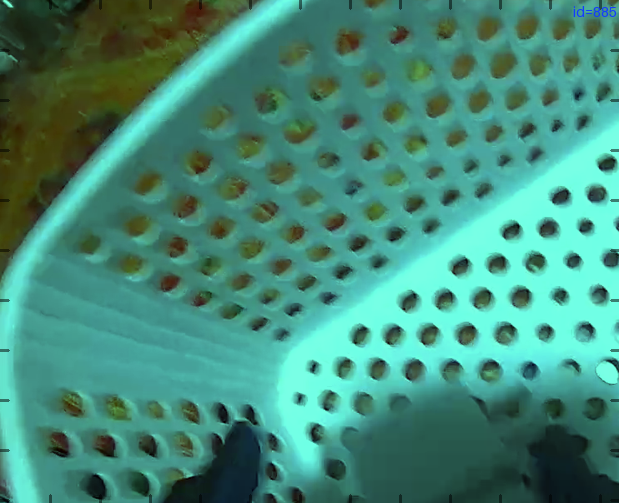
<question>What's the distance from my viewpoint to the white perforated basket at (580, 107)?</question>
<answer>0.157 meters.</answer>
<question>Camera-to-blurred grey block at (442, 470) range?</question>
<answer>0.160 meters.</answer>
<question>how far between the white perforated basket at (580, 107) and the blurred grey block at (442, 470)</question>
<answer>0.137 meters.</answer>
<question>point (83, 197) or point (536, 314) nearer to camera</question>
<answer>Point (83, 197).</answer>
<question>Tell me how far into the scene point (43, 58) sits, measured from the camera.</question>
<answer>0.465 meters.</answer>
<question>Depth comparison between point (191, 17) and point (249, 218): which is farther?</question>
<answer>Point (191, 17).</answer>
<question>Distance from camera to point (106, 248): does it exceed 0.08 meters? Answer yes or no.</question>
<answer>Yes.</answer>
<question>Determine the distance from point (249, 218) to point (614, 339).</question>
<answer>0.122 meters.</answer>
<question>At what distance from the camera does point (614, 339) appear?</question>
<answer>0.145 meters.</answer>
